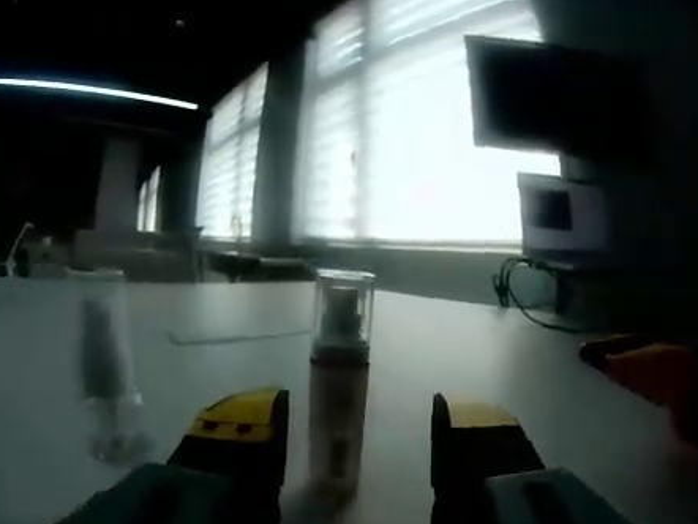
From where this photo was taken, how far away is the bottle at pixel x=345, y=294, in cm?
15 cm.

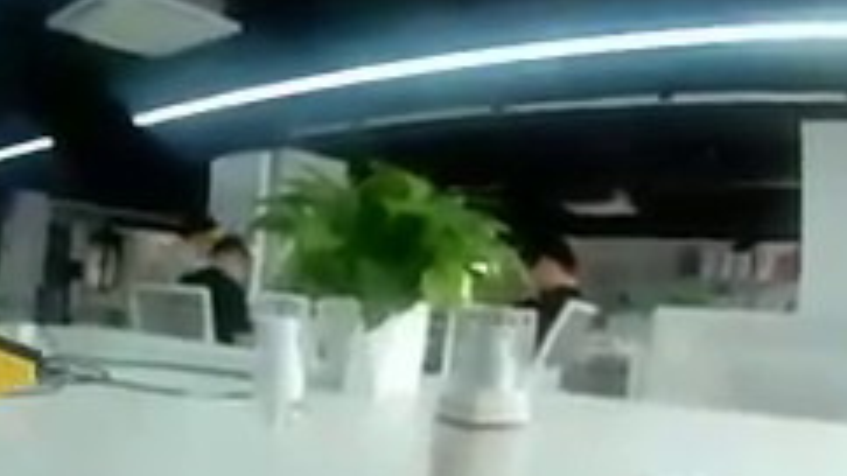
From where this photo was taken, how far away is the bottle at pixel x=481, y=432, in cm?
25 cm.

